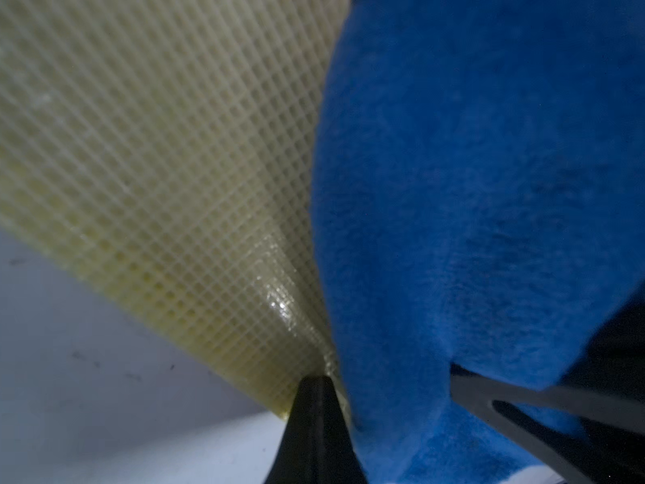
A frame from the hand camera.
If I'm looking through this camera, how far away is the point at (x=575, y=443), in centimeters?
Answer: About 8.9 cm.
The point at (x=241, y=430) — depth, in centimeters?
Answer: About 9.0 cm.
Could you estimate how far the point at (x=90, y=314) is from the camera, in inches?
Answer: About 2.4 in.
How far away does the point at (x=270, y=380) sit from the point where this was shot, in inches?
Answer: About 3.3 in.
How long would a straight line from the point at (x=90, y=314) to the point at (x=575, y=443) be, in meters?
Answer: About 0.145 m.
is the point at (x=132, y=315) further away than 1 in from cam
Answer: Yes.
